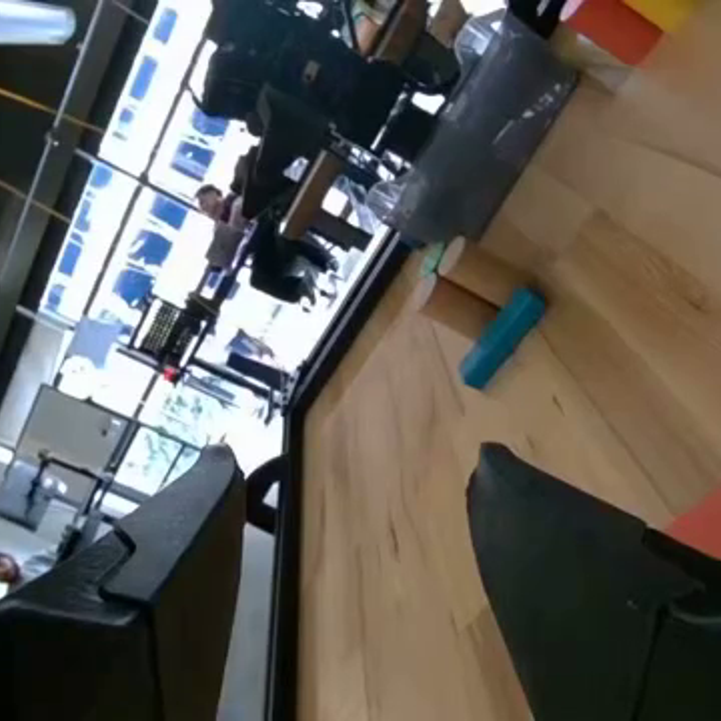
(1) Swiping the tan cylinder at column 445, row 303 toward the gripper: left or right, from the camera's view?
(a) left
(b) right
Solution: (a) left
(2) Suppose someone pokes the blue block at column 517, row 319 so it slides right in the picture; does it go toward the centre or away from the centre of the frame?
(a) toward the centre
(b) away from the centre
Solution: (b) away from the centre
